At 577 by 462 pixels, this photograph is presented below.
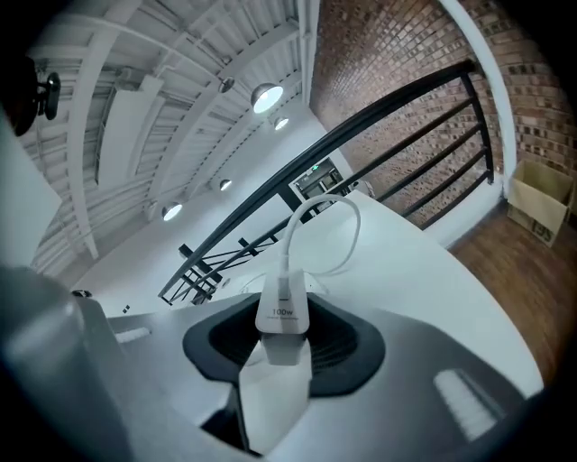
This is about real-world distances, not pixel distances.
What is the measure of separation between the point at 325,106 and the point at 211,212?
5193 millimetres

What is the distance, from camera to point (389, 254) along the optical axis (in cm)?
18.8

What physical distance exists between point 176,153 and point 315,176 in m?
4.503

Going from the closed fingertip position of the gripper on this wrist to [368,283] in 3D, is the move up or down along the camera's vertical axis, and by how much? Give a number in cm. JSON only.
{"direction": "down", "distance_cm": 3.3}

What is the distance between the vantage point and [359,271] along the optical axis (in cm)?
20.8

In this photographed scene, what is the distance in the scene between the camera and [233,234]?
221.17 inches

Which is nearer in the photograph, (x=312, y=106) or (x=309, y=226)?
(x=309, y=226)

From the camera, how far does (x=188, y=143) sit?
2377mm

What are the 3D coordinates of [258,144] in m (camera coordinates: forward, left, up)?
(4.688, 1.099, 3.139)

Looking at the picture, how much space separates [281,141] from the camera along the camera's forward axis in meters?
4.571

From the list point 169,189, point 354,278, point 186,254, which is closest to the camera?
point 354,278

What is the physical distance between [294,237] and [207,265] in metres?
2.984

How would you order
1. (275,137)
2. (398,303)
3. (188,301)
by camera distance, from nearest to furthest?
(398,303) → (188,301) → (275,137)

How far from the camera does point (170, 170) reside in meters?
2.272

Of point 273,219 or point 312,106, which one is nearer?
point 312,106

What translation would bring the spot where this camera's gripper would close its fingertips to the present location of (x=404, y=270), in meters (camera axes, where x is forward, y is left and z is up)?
(0.044, -0.171, -0.008)

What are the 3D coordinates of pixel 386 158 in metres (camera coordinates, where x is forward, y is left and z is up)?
(0.521, -0.471, 0.325)

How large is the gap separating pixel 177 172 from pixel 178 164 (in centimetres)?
34.8

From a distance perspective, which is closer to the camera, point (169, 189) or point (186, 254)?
point (186, 254)

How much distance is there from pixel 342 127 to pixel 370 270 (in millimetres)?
572

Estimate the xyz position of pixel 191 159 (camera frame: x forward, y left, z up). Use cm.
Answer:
(303.6, 260.2, 184.3)

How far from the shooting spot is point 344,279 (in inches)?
8.49

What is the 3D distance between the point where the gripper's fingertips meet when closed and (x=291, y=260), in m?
0.281

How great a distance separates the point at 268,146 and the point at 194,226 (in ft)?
12.907

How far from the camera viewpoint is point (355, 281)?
0.198m

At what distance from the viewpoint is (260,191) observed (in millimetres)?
656

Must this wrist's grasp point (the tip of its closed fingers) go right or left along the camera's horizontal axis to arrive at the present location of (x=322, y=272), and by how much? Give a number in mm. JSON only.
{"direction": "right", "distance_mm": 79}
